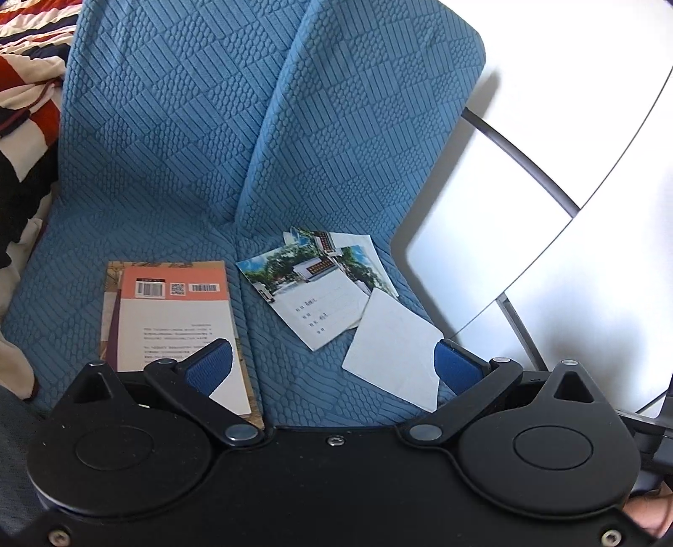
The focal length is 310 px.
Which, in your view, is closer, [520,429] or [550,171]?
[520,429]

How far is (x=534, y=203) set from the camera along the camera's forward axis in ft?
1.670

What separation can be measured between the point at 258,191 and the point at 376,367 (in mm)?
341

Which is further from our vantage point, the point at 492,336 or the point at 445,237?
the point at 445,237

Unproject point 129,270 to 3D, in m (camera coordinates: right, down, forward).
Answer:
(-0.275, 0.009, 0.361)

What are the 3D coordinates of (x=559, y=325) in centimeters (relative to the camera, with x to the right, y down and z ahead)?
(41.4, 11.4, 46.2)

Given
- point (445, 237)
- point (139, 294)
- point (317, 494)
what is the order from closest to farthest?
point (317, 494) → point (139, 294) → point (445, 237)

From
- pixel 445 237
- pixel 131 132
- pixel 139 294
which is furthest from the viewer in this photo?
pixel 445 237

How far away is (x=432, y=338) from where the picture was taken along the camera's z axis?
565mm

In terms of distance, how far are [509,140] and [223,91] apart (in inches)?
21.61

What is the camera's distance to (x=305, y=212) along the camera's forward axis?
59.7cm

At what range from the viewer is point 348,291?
1.837 ft

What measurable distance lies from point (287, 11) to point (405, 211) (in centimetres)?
46.4

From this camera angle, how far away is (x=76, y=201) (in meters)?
0.403

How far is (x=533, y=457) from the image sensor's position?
4.4cm

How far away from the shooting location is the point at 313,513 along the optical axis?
0.039 metres

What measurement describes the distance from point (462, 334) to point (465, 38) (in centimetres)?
61.1

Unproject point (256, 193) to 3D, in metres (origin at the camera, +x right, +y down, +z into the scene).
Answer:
(-0.128, -0.116, 0.504)

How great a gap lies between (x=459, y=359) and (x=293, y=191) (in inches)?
18.92

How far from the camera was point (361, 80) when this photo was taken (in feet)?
1.435

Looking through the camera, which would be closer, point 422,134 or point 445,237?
point 422,134

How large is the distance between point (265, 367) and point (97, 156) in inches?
17.07

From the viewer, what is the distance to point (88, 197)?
1.368 feet
